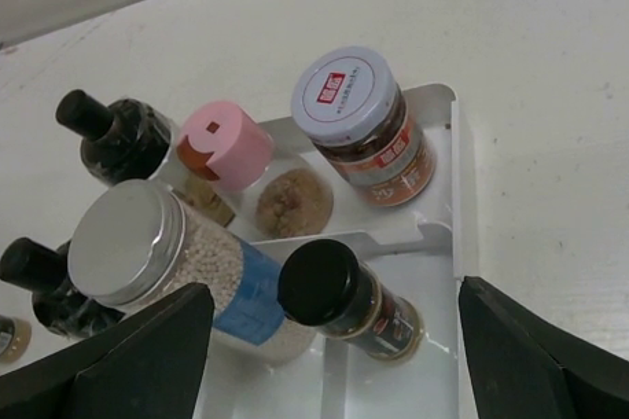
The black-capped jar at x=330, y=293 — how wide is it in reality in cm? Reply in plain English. A gripper closing on the black-capped jar at x=330, y=293 needs an opening of about 4 cm.
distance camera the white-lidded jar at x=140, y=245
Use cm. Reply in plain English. Measured from the camera, the white-lidded jar at x=140, y=245 is 23 cm away.
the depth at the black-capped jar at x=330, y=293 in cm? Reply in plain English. The camera is separated from the black-capped jar at x=330, y=293 by 24 cm.
